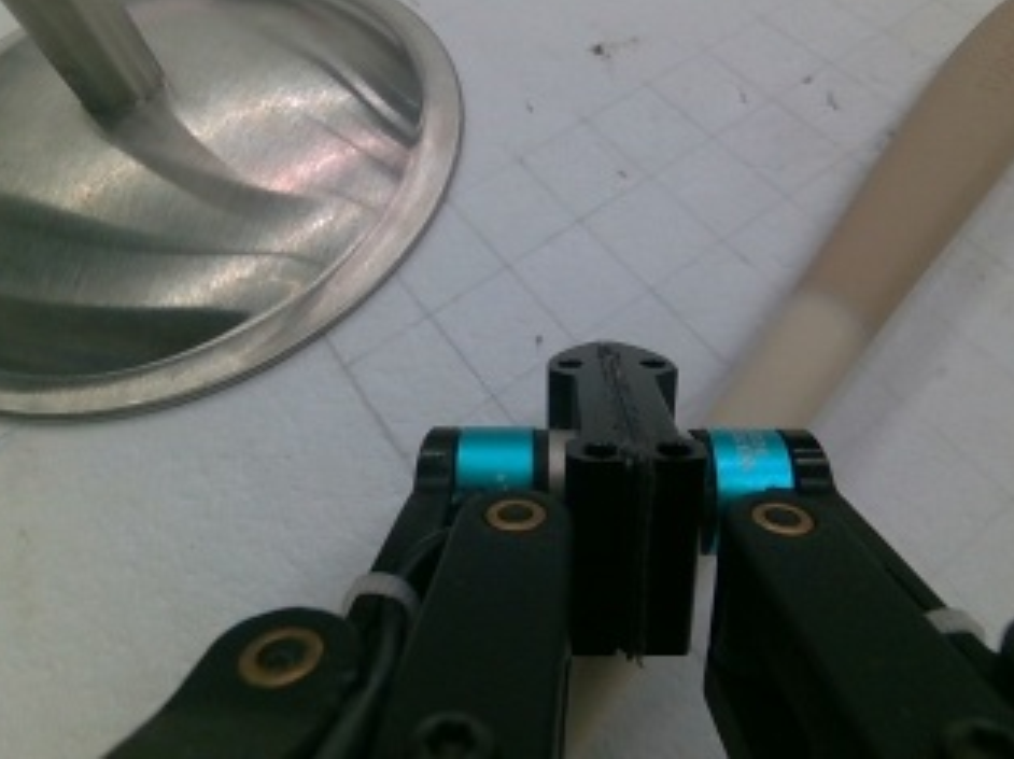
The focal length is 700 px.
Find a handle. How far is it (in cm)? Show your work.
Pixel: (980, 108)
Opposite edges: (866, 183), (944, 242)
Size in pixels = sqrt((944 - 866)**2 + (242 - 183)**2) = 98 px
True size ~ 1.9 cm
Distance from the camera = focal length * true size / size in pixels = 700 * 1.9 / 98 = 13.6 cm
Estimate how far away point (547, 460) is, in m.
0.078
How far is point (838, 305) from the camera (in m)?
0.132
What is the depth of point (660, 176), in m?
0.159
